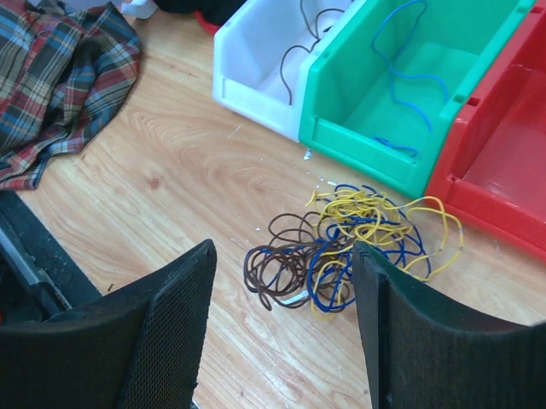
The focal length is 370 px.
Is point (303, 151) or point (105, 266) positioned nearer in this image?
point (303, 151)

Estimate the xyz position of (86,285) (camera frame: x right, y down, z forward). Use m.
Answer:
(-0.189, 0.082, 0.386)

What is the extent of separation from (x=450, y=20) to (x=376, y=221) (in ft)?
0.702

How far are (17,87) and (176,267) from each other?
45.9 cm

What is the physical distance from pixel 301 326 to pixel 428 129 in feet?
0.664

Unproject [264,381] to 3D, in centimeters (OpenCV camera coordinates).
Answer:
(-0.6, 13.4, 27.7)

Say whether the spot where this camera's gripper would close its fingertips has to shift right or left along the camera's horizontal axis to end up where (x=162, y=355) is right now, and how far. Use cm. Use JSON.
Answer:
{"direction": "left", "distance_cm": 3.2}

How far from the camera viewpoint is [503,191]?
269mm

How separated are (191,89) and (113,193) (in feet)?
0.514

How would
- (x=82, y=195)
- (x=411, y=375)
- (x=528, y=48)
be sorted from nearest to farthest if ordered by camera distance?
(x=411, y=375) < (x=528, y=48) < (x=82, y=195)

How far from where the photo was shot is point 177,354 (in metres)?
0.101

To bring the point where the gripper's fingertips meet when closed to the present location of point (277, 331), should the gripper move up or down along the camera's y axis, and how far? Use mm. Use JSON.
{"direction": "down", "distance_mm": 81}

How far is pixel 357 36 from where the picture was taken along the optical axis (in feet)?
0.985

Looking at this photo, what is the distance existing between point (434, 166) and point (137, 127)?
0.360m

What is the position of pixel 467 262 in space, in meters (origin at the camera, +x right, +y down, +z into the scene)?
(0.144, 0.043, 0.260)

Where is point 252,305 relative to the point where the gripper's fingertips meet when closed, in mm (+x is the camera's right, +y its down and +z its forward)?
(-22, 65, 158)

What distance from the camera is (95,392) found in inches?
2.51

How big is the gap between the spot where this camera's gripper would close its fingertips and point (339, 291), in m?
0.133

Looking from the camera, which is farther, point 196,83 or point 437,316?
point 196,83

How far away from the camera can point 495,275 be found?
249 millimetres

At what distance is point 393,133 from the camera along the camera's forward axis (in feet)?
1.073

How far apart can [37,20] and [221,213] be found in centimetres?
33.8

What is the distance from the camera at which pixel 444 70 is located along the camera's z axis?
337mm

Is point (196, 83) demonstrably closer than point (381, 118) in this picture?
No

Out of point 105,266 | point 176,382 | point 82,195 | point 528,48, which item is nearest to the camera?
point 176,382

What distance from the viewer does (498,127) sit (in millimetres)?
291

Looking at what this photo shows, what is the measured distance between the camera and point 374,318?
10.3cm
